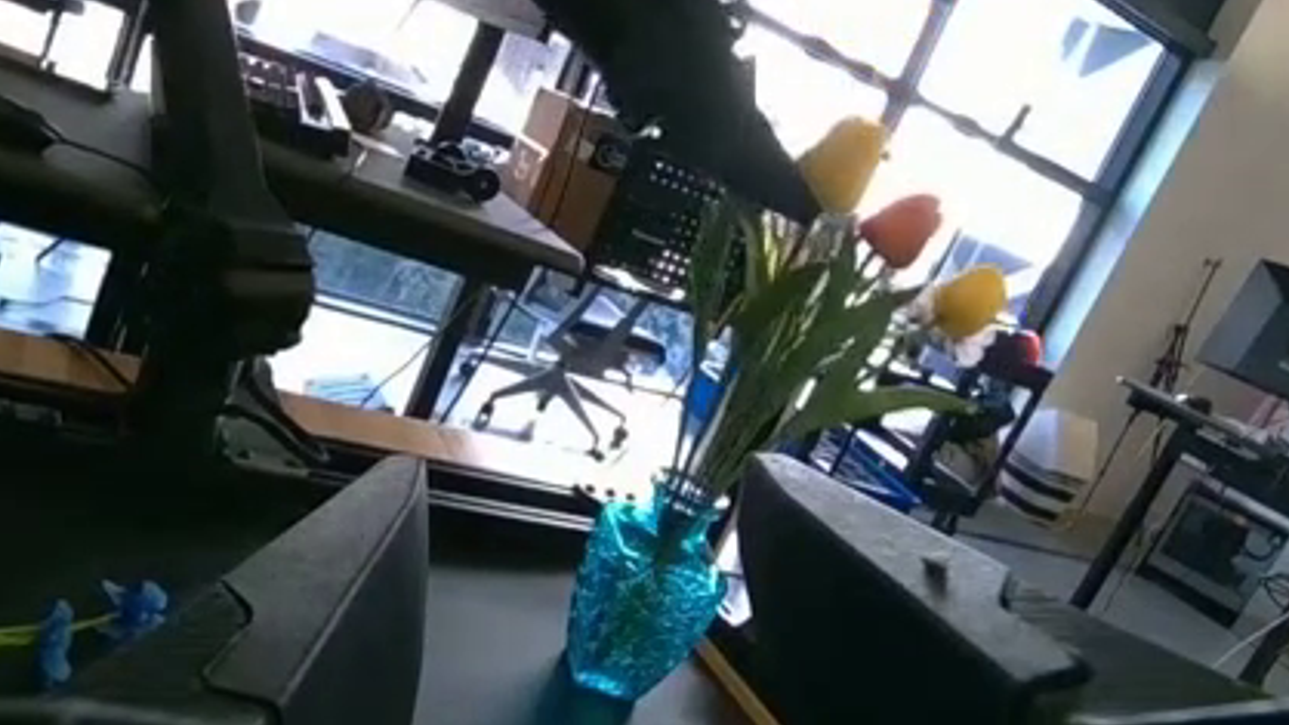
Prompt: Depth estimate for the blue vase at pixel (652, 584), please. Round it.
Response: 22 inches

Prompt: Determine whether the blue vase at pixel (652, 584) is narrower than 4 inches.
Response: yes

